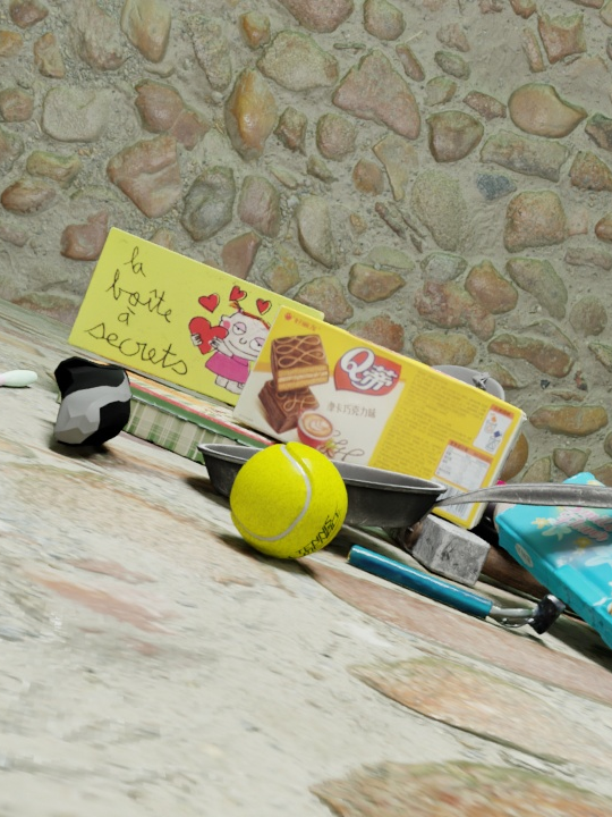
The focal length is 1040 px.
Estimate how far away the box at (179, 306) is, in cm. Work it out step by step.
Endpoints: (108, 233), (322, 321)
Actual size ≈ 22.6 cm
Size in the image = √((322 - 108)² + (321 - 233)²) = 231 px
Distance from the camera = focal length · actual size / size in the image = 1040 · 22.6 / 231 = 101.7 cm
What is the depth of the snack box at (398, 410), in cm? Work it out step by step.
Endpoints: (255, 362), (503, 465)
Actual size ≈ 23.2 cm
Size in the image = √((503 - 255)² + (465 - 362)²) = 269 px
Distance from the camera = focal length · actual size / size in the image = 1040 · 23.2 / 269 = 89.7 cm
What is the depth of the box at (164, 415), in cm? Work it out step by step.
Endpoints: (58, 367), (254, 451)
Actual size ≈ 19.5 cm
Size in the image = √((254 - 58)² + (451 - 367)²) = 213 px
Distance from the camera = focal length · actual size / size in the image = 1040 · 19.5 / 213 = 95.2 cm
